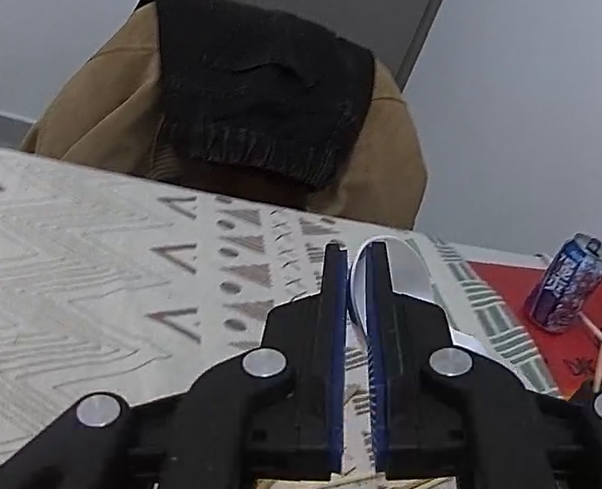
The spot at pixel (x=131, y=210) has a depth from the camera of 505 mm.
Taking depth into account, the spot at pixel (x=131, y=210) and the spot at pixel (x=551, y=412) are 481 mm apart.
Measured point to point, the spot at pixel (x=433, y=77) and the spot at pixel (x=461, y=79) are 173 mm apart.
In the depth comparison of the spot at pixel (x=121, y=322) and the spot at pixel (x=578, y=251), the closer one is the spot at pixel (x=121, y=322).
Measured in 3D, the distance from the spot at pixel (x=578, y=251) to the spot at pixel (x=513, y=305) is 108 mm.
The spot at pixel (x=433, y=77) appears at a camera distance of 1703 mm.
